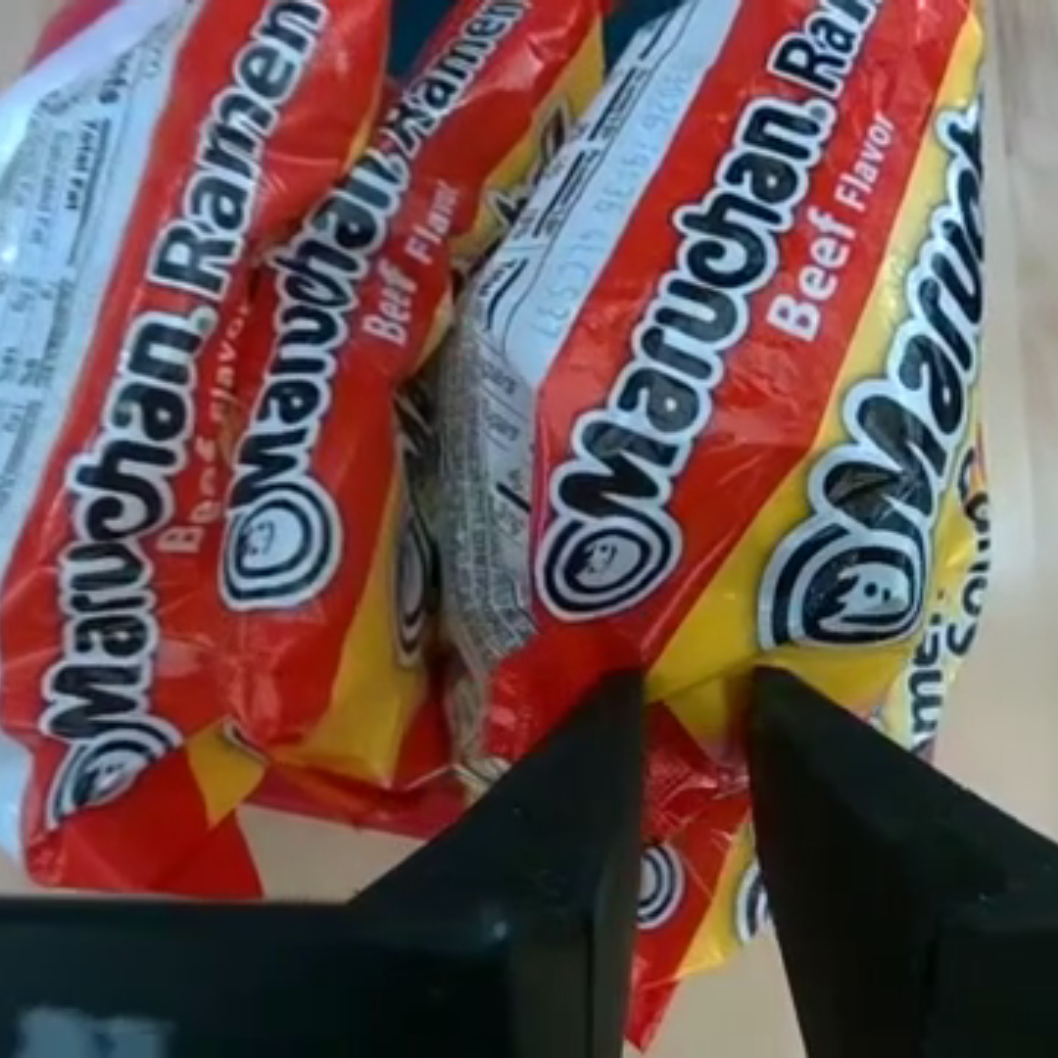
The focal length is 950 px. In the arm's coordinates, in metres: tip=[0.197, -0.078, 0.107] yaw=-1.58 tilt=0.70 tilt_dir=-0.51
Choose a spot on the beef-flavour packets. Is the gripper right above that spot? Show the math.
Beef-flavour packets: at (712, 383)
Where the gripper would land: (690, 704)
Gap right in the picture ≈ -0.007 m (measured parallel to the ground, though from here the point appears right of the landing spot)
Gap up in the picture ≈ 0.030 m
Picture right, in the arm's axes = (cos(yaw), sin(yaw)) = (cos(-1.58), sin(-1.58)) = (-0.009, -1.000)
Picture up, in the arm's axes = (-sin(yaw), cos(yaw)) = (1.000, -0.009)
Move = gap right × picture right + gap up × picture up = -0.007 × (-0.009, -1.000) + 0.030 × (1.000, -0.009) = (0.030, 0.007) m
Target = tip + move = (0.197, -0.078) + (0.030, 0.007) = (0.227, -0.071) m
Distance to move = √(0.030² + 0.007²) = 0.031 m
Lined up (within 0.02 m)? 0.031 ≥ 0.02, so no
